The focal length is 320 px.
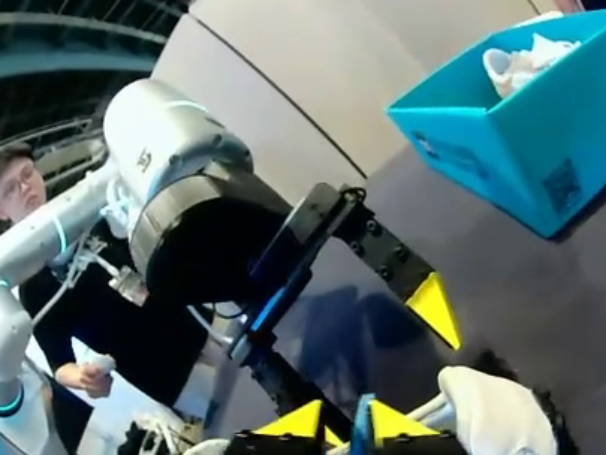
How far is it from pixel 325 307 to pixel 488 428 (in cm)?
41.3

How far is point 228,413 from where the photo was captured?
48.0 centimetres

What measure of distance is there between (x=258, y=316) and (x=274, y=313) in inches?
0.44

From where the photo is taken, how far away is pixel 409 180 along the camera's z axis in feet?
1.955

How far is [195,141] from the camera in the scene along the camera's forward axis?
0.209 metres

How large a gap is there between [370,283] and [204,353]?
2.133ft

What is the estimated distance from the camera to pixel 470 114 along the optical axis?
0.745 feet

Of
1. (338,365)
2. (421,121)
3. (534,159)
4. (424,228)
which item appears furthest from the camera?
(424,228)

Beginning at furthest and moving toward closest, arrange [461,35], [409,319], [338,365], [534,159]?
[461,35] → [338,365] → [409,319] → [534,159]

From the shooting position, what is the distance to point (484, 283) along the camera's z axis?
0.881ft

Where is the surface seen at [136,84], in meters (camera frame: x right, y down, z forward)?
(-0.178, -0.158, 0.278)

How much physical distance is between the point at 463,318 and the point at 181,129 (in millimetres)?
291

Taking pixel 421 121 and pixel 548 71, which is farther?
pixel 421 121

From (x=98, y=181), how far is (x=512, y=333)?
2.334ft

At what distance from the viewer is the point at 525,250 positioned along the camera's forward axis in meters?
0.252

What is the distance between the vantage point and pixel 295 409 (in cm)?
16.6

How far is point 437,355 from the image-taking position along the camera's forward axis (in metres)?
0.250

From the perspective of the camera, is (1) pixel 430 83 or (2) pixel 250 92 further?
(2) pixel 250 92

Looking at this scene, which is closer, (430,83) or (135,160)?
(135,160)

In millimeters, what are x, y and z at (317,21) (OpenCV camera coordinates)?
(32, -1066, 1370)

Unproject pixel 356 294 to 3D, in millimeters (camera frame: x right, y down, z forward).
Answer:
(78, 96, 444)

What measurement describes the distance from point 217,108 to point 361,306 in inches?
59.41

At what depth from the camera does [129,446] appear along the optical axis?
161.9 centimetres
